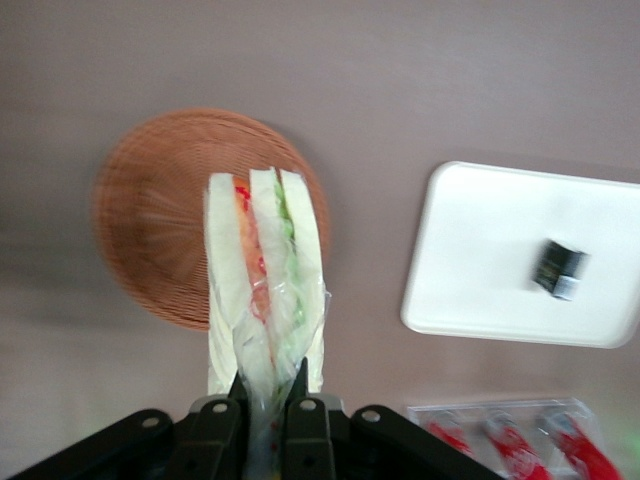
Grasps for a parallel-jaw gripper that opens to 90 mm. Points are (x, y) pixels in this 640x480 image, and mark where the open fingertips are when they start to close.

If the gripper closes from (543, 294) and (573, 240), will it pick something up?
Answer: Yes

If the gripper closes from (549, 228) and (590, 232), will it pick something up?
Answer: No

